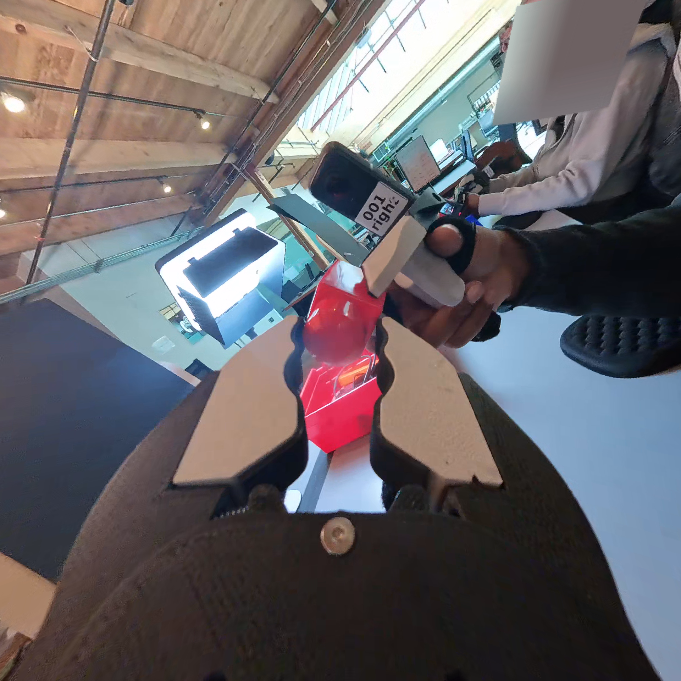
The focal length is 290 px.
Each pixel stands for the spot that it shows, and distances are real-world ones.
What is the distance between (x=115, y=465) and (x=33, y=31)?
3.034m

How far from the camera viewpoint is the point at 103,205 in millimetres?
4137

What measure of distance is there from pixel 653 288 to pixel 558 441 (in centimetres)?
17.1

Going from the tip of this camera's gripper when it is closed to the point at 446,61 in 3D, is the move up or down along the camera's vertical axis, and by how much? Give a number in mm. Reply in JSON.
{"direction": "up", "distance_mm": 4854}

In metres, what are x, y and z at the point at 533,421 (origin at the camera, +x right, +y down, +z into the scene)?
(0.235, 0.098, 0.347)

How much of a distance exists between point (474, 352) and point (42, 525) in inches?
26.17

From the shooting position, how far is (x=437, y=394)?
0.279 ft

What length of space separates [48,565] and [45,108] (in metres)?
3.922

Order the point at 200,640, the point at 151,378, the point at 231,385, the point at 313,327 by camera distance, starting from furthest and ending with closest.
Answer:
the point at 151,378
the point at 313,327
the point at 231,385
the point at 200,640

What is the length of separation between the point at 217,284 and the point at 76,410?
0.287 m

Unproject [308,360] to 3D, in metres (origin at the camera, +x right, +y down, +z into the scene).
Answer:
(-0.154, 0.099, 1.384)

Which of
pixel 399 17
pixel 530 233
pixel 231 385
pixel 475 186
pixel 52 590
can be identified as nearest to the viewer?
pixel 231 385

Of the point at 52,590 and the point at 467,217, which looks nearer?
the point at 52,590

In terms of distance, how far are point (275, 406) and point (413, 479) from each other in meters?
0.040

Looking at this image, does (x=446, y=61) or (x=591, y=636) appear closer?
(x=591, y=636)

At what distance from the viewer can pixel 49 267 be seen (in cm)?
395.5

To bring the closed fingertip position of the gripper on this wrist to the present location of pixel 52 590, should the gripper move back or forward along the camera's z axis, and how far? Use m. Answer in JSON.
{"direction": "forward", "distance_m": 0.177}

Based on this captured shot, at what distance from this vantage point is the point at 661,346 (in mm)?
298

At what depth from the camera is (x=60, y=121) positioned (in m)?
2.706

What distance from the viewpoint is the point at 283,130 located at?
15.538 ft

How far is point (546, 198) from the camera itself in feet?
2.630

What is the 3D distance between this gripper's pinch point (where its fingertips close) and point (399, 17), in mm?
6647

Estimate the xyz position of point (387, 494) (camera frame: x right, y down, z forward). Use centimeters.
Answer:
(6.6, 21.5, 39.9)

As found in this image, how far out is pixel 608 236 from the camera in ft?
0.769

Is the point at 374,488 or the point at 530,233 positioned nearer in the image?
the point at 530,233

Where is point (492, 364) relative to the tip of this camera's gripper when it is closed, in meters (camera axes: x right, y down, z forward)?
(0.251, 0.048, 0.328)

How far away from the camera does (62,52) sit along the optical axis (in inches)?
89.48
